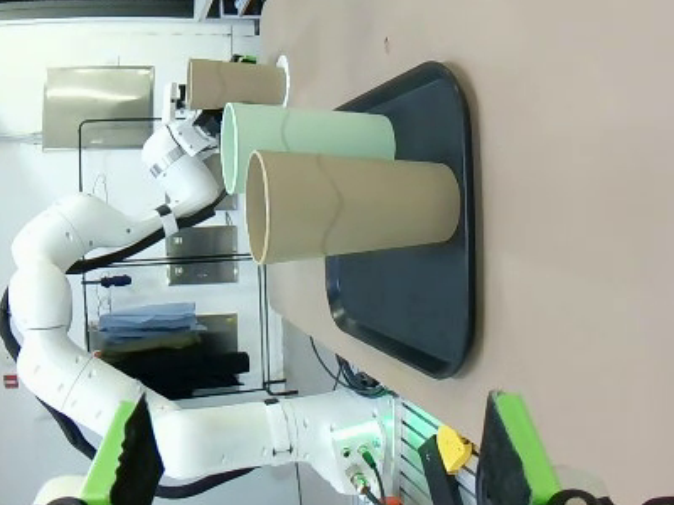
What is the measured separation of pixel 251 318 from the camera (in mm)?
4302

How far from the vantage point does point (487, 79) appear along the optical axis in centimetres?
43.0

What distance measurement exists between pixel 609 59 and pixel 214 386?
4.136 m

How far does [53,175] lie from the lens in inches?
154.86

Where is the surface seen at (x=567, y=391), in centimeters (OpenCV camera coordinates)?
(14.5, 8.7, 36.1)

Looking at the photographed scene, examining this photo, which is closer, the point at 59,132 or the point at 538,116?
the point at 538,116

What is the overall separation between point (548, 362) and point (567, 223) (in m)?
0.092

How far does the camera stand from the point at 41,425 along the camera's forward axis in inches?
152.54

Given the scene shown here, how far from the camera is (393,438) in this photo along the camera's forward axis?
0.956m

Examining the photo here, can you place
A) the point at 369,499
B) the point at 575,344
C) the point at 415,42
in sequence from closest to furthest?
the point at 575,344 → the point at 415,42 → the point at 369,499

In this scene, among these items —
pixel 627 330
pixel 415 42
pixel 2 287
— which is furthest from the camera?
pixel 2 287

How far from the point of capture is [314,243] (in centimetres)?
44.0

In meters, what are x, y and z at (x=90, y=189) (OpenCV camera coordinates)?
(-1.718, -0.440, 4.018)

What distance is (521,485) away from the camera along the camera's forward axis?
10.3cm

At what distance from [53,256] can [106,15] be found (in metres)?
3.747

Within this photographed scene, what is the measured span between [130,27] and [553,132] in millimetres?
4390

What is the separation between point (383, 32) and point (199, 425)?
0.628m

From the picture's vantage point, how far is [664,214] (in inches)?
11.16

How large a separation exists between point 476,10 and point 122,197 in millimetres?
3999

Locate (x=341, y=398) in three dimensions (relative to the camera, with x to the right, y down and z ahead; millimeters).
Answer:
(8, 247, 1018)

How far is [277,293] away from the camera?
3.600ft

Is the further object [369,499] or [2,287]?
[2,287]

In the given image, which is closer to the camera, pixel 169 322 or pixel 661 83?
pixel 661 83
